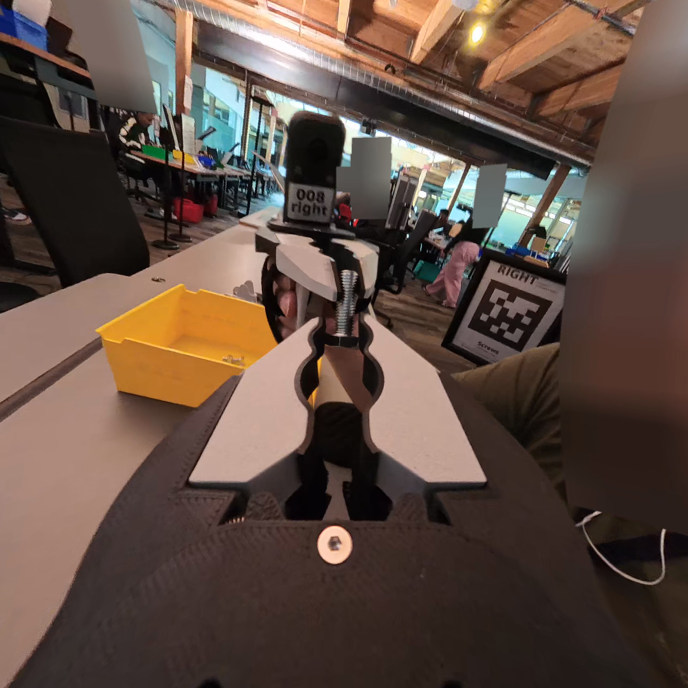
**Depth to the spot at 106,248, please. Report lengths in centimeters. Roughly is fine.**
89 centimeters

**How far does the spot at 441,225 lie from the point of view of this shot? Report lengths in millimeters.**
4717 millimeters

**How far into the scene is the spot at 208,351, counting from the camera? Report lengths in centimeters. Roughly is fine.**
55 centimeters

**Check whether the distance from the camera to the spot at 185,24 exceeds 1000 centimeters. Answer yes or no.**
No

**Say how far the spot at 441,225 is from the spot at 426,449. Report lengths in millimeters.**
5286 millimeters

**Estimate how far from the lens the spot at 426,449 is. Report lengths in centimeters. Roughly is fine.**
7 centimeters

